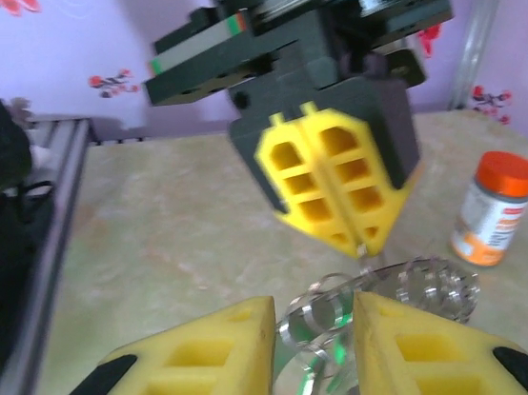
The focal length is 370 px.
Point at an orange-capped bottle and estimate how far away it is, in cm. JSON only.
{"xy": [505, 181], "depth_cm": 32.1}
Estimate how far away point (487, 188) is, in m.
0.334
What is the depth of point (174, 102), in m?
0.131
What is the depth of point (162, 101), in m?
0.125
